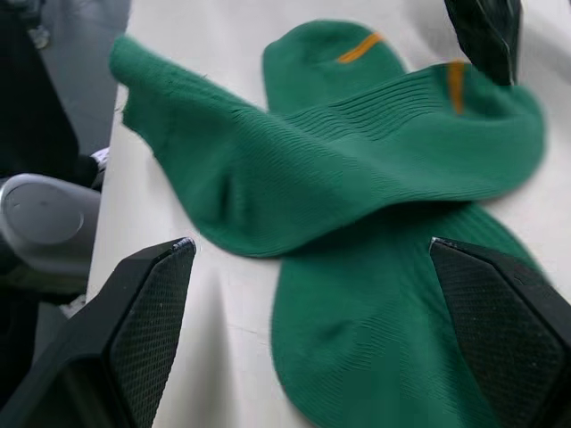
The estimated depth of the spot at 353,346 from the camera is 4in.
In this photo, of the spot at 203,187 and the spot at 526,305, the more distant one is the spot at 203,187.
The depth of the spot at 204,320 is 5in.
The spot at 384,156 lies at roughly 6in from the camera.
Between the spot at 526,305 and the spot at 384,156, the distance is 4in.
The vector from the spot at 204,320 to the spot at 334,410 has a length of 2in.
